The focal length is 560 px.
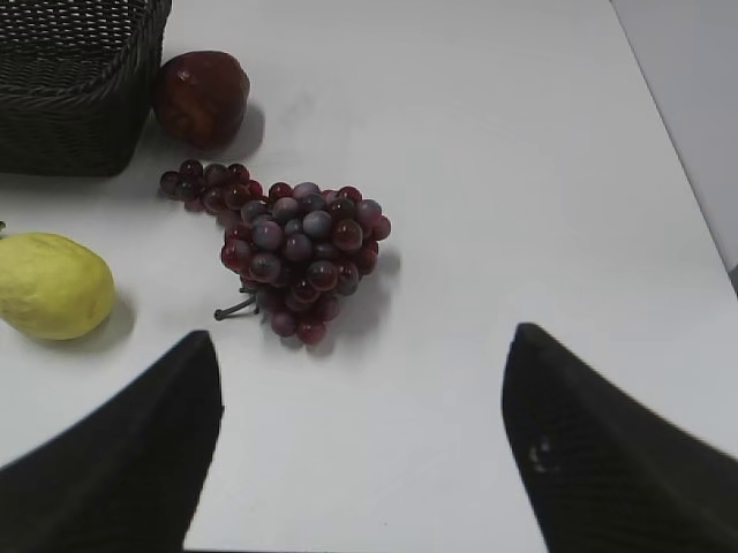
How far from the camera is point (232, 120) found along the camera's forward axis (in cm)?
44.2

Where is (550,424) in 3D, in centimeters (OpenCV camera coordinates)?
(3.1, 2.9, 9.9)

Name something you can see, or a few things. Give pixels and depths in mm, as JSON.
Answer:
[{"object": "dark red apple", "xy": [202, 96], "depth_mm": 425}]

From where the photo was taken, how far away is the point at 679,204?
0.445 m

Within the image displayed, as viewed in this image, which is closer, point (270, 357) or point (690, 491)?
point (690, 491)

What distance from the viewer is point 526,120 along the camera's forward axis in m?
0.499

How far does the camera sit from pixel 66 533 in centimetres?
5.8

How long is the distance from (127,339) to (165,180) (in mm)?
127

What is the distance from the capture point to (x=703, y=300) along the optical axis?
39.4 cm

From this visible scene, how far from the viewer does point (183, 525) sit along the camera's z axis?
0.325ft

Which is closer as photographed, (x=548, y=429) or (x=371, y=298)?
(x=548, y=429)

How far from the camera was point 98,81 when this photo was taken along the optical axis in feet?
1.207

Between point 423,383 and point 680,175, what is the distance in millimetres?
285

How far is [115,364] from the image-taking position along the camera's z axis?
0.355 metres

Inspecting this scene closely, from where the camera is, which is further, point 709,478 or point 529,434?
point 529,434

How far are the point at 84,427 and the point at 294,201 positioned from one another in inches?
10.94

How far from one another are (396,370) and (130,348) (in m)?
0.169

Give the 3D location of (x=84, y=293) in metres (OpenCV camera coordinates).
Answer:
(-0.167, 0.022, 0.333)
